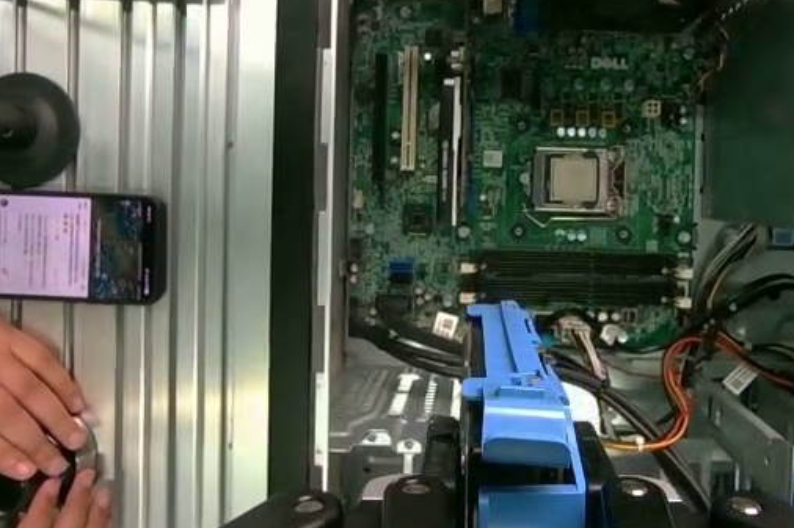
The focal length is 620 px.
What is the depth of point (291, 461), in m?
0.284
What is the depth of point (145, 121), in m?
0.456
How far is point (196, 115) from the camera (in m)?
0.456
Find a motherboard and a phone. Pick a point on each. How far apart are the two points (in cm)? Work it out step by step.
Motherboard: pixel (523, 165), depth ~ 43.9 cm
Phone: pixel (44, 246), depth ~ 44.3 cm
Offset across the image ~ 35.0 cm
Depth offset = 44.3 - 43.9 = 0.4 cm
Total distance = sqrt(offset across the image**2 + depth offset**2) = sqrt(35.0**2 + 0.4**2) = 35.0 cm
